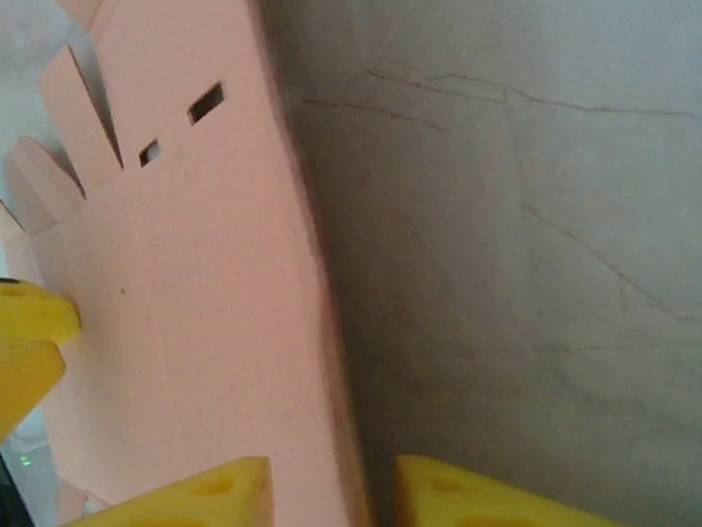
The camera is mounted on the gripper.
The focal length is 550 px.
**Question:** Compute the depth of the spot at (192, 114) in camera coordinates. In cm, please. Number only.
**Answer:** 13.9

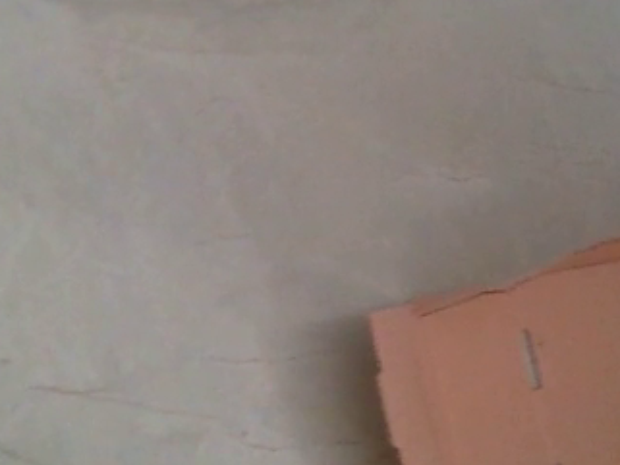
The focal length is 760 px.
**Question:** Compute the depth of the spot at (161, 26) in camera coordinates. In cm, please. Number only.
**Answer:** 21.5

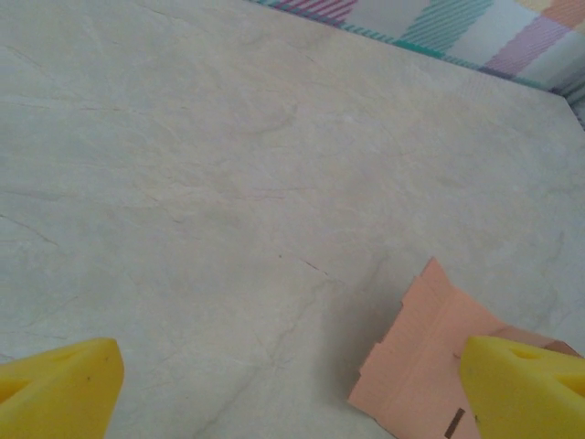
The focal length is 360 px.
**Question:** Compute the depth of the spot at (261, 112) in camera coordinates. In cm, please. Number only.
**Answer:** 28.0

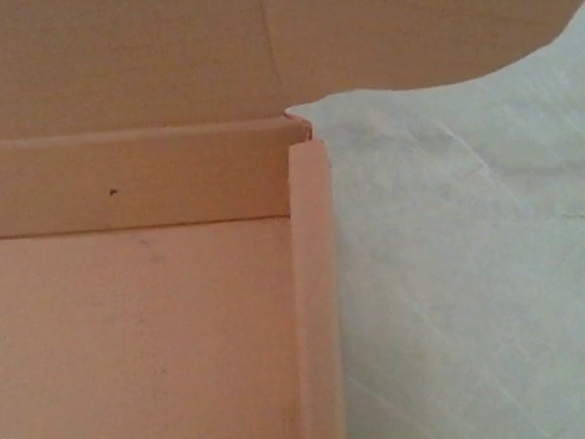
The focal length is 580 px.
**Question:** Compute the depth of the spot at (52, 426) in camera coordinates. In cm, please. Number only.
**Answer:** 12.5

